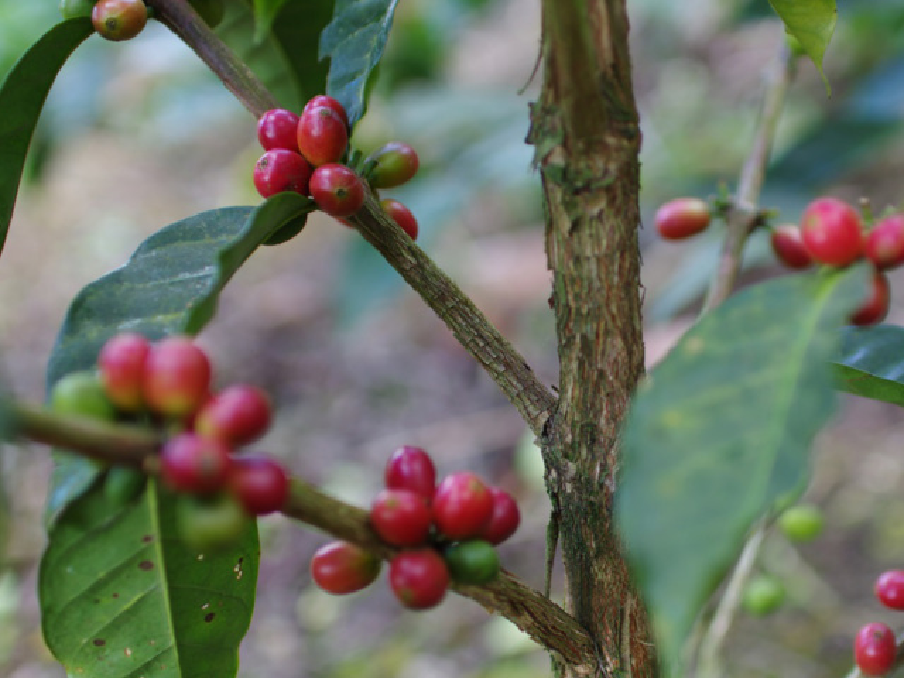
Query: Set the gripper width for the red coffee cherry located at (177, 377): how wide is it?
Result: 0.014 meters.
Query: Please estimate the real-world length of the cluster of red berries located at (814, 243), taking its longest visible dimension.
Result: 0.051 meters.
